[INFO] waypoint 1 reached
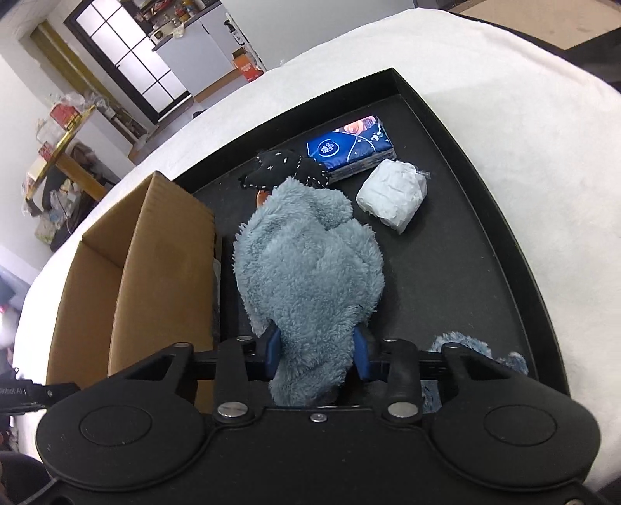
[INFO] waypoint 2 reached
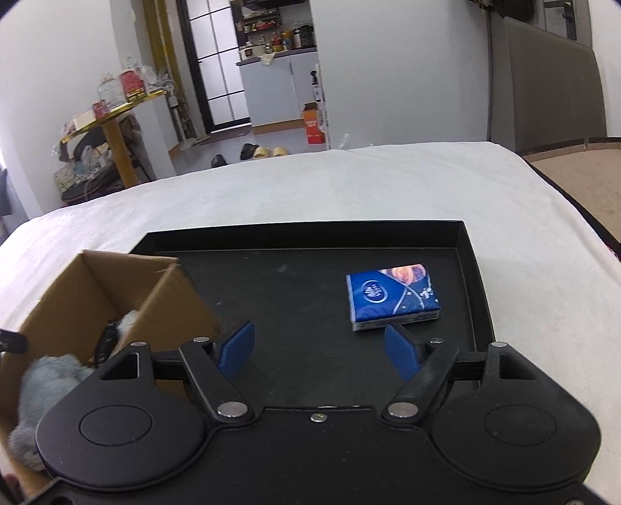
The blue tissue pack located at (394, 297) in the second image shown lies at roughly 219 millimeters from the camera.
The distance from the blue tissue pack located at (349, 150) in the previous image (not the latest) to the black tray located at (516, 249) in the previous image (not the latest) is 147 millimeters.
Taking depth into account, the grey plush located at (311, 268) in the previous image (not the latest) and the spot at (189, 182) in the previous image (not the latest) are 274 millimeters apart.
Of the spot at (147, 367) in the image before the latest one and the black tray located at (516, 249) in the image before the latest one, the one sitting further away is the black tray located at (516, 249) in the image before the latest one.
